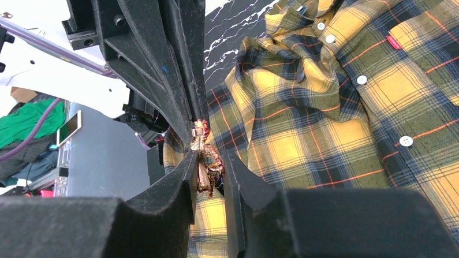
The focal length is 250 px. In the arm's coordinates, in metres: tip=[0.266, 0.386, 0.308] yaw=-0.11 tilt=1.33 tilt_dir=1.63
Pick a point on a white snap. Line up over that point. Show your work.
White snap: pixel (405, 139)
Where the gripper would land: (201, 151)
Error right in the image ~ 0.124 m
Error up in the image ~ 0.051 m
Image right, in the arm's axes = (cos(yaw), sin(yaw)) = (cos(-0.11), sin(-0.11)) = (0.994, -0.110)
Image up, in the arm's axes = (-sin(yaw), cos(yaw)) = (0.110, 0.994)
Move = error right * image right + error up * image up = 0.124 * (0.994, -0.110) + 0.051 * (0.110, 0.994) = (0.129, 0.037) m
New position = tip + move = (0.266, 0.386) + (0.129, 0.037) = (0.395, 0.423) m
Distance to move = sqrt(0.129**2 + 0.037**2) = 0.134 m
Lined up already (within 0.02 m)? 0.134 >= 0.02, so no
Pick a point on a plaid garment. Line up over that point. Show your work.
Plaid garment: pixel (321, 97)
Where the gripper would land: (201, 151)
Error right in the image ~ 0.045 m
Error up in the image ~ 0.122 m
Image right, in the arm's axes = (cos(yaw), sin(yaw)) = (cos(-0.11), sin(-0.11)) = (0.994, -0.110)
Image up, in the arm's axes = (-sin(yaw), cos(yaw)) = (0.110, 0.994)
Move = error right * image right + error up * image up = 0.045 * (0.994, -0.110) + 0.122 * (0.110, 0.994) = (0.058, 0.116) m
New position = tip + move = (0.266, 0.386) + (0.058, 0.116) = (0.324, 0.502) m
Distance to move = sqrt(0.058**2 + 0.116**2) = 0.130 m
Lined up already (within 0.02 m)? 0.130 >= 0.02, so no
